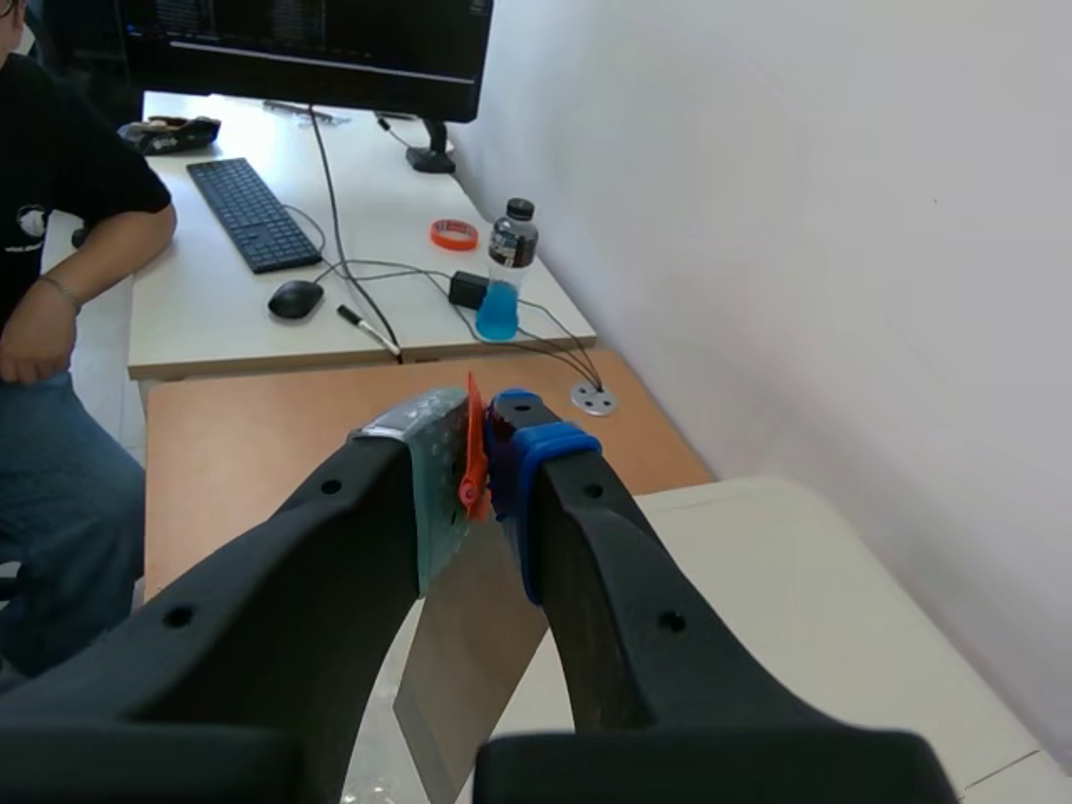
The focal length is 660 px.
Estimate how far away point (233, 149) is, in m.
1.35
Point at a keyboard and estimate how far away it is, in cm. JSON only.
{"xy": [247, 208], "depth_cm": 116.2}
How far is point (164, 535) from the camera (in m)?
0.67
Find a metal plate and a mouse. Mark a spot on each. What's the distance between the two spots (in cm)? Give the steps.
Metal plate: at (597, 402), depth: about 98.9 cm
Mouse: at (295, 300), depth: about 97.4 cm
Gap in the image plane: about 47.5 cm
Depth gap = 98.9 - 97.4 = 1.5 cm
Total distance = sqrt(gap in the image plane^2 + depth gap^2) = sqrt(47.5^2 + 1.5^2) = 47.5 cm
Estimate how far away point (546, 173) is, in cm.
124.9
